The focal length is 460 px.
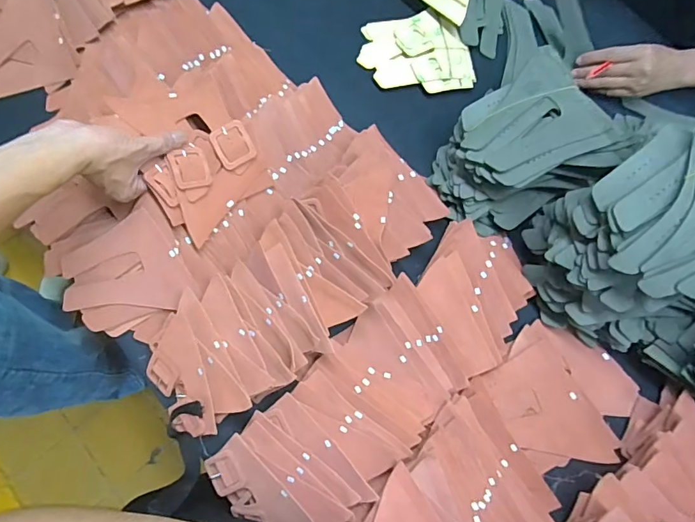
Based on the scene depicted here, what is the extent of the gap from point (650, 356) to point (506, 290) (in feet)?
0.58

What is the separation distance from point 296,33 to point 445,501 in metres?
0.70

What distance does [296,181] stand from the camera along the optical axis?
628mm

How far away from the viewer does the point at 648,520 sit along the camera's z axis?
1.748ft

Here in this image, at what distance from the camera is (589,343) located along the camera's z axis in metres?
0.63

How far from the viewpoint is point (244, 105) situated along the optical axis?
0.65 metres

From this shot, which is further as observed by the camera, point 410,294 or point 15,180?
point 410,294

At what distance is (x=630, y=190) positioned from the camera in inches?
18.93

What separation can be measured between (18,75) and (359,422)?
0.72m

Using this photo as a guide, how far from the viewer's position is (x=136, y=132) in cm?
55.4

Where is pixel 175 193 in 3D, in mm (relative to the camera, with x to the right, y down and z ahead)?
(-209, -81, 535)

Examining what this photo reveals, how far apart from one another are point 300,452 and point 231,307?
7.29 inches

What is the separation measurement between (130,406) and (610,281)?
1167mm

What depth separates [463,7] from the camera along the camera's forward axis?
728 millimetres

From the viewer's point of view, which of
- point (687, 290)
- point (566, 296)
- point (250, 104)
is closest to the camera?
point (687, 290)

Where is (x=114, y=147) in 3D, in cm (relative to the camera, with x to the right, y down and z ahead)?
(-25.0, -12.1, 46.9)

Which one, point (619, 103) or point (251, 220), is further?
point (619, 103)

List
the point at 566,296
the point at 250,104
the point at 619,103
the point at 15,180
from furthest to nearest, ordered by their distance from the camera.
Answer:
the point at 619,103 → the point at 250,104 → the point at 566,296 → the point at 15,180

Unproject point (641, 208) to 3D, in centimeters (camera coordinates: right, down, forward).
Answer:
(28.5, -5.2, 47.1)

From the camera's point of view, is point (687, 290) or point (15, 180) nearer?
point (15, 180)

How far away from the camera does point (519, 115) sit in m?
0.59

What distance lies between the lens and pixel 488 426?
58.3 centimetres

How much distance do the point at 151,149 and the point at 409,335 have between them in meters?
0.39
